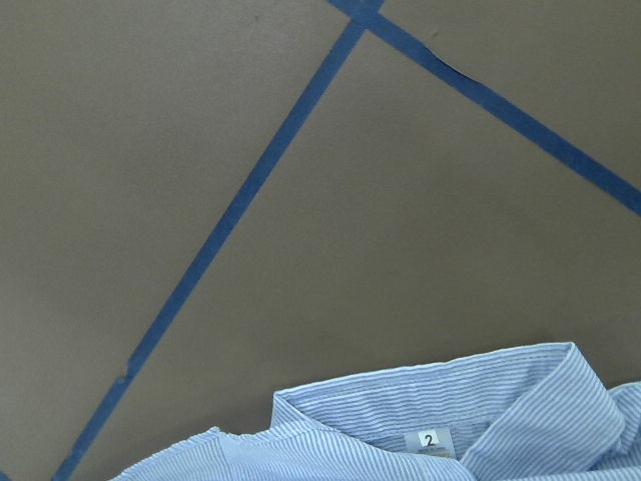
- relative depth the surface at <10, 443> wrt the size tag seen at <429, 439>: 2.2 in
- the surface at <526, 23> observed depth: 9.3 in
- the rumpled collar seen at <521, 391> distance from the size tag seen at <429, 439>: 2.3 in
